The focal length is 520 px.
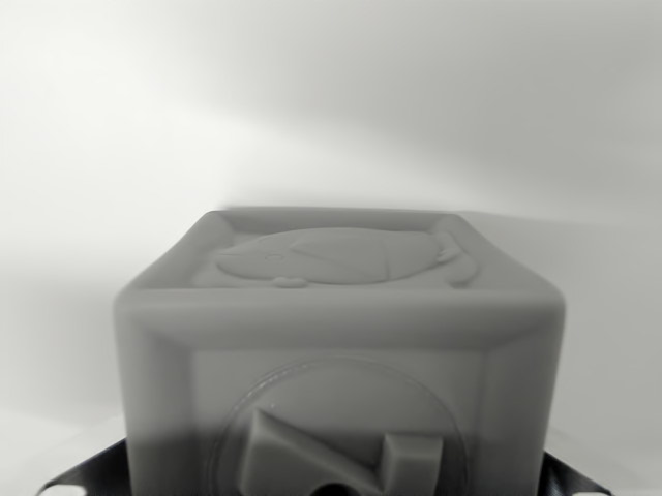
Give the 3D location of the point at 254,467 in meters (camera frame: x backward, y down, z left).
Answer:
(-0.068, 0.028, 0.011)

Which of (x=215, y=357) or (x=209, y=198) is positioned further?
(x=209, y=198)

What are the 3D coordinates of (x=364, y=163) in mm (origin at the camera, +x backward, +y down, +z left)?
(-111, -18, -5)

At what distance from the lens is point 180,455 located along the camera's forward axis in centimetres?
7.1

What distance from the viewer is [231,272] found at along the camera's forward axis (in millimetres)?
80

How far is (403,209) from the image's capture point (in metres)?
0.113

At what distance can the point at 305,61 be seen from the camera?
0.105 metres

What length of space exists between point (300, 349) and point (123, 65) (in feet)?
0.242

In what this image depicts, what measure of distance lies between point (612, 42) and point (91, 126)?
0.106 meters

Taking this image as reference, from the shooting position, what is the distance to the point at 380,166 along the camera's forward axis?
0.364ft

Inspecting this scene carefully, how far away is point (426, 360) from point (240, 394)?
0.025 m

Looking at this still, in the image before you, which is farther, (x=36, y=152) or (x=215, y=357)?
(x=36, y=152)

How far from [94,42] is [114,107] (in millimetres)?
13

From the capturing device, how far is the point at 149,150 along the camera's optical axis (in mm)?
110

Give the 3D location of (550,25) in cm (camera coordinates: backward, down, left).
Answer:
(-10.3, -4.4, -4.1)

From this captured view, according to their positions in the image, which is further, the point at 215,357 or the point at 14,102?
the point at 14,102

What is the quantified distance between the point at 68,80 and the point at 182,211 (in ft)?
0.111

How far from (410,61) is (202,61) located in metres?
0.042

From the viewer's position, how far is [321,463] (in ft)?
0.223

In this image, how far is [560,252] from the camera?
0.116 meters

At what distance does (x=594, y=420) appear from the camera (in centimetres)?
12.7
